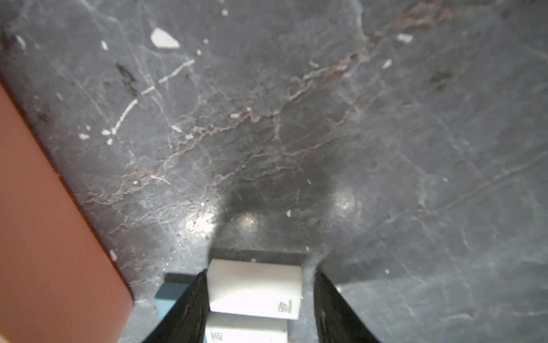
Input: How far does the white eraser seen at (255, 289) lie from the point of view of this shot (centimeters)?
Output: Around 9.1 cm.
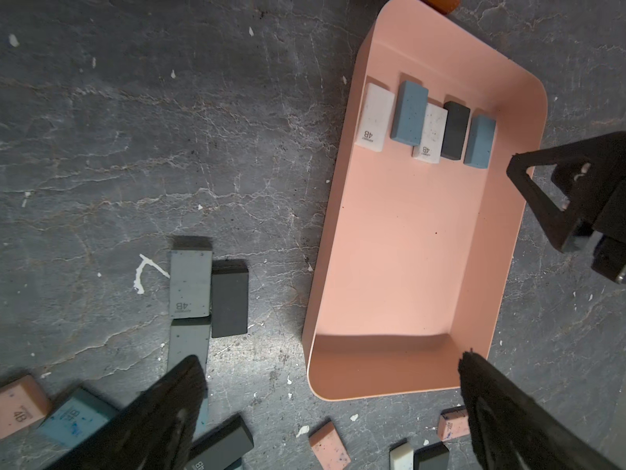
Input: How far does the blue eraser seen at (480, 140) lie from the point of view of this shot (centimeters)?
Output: Around 23.6 cm.
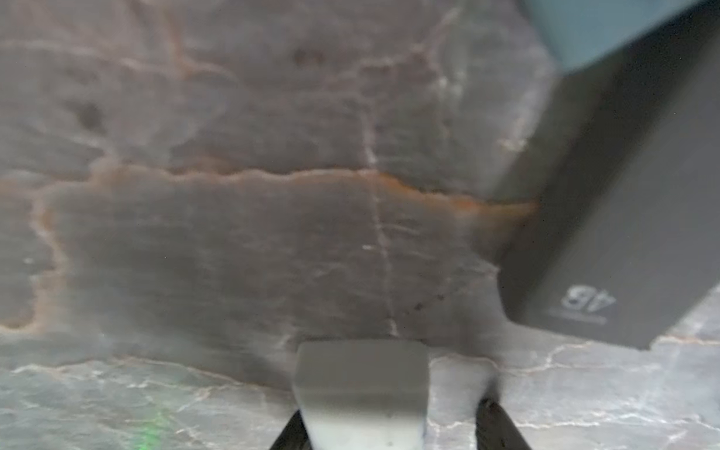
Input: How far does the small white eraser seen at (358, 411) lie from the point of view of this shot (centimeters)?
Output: Around 7.6 cm.
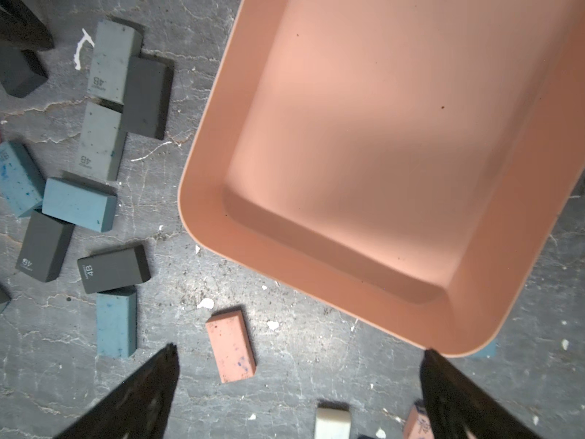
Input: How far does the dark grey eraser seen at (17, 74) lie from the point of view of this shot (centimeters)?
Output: Around 17.0 cm.
